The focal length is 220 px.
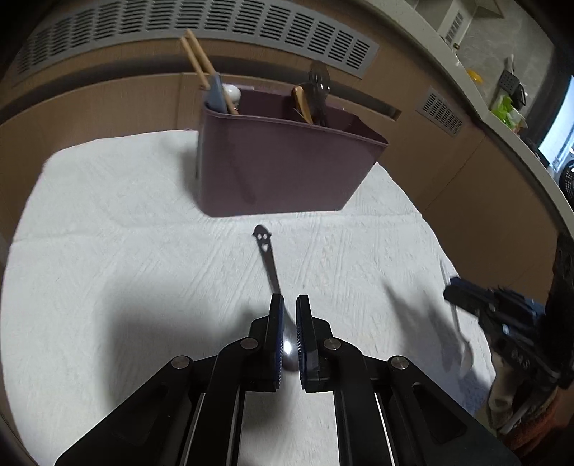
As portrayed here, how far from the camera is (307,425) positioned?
11.9 cm

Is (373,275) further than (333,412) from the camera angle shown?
Yes

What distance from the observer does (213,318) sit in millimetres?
149

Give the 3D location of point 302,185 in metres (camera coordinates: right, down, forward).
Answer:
(0.015, -0.055, 0.209)

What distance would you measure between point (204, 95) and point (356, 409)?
0.672 ft

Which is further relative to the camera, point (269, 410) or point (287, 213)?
point (287, 213)

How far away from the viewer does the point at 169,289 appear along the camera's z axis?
14.9 cm

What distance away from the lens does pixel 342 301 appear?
19.4 centimetres

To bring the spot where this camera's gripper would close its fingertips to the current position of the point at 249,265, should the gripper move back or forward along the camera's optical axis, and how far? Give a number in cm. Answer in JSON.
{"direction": "forward", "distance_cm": 5.5}

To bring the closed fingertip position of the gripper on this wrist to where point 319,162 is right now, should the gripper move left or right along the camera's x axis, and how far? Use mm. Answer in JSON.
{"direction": "right", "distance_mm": 29}

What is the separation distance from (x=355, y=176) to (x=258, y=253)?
0.434 feet

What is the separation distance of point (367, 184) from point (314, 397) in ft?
1.048

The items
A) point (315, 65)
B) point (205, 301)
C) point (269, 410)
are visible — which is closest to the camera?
point (269, 410)

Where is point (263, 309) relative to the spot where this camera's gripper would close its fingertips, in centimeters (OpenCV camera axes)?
(-1.8, 1.8, 3.6)

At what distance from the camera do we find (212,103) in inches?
4.76

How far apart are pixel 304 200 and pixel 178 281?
147 mm

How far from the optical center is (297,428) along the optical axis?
4.56 inches

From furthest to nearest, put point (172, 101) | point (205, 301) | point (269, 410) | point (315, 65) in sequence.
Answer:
point (172, 101) > point (315, 65) > point (205, 301) > point (269, 410)

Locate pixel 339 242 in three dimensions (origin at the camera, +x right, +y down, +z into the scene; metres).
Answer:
(0.056, 0.000, 0.238)

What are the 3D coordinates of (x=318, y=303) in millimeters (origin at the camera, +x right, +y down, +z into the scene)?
(26, 53, 185)

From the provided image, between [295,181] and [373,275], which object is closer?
[295,181]

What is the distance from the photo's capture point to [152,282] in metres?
0.146

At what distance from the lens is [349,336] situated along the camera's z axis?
17.4 centimetres

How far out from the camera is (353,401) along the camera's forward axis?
0.051 m

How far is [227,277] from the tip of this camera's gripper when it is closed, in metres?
0.064

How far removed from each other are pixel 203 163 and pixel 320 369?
16.1 centimetres

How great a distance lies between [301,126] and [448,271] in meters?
0.309
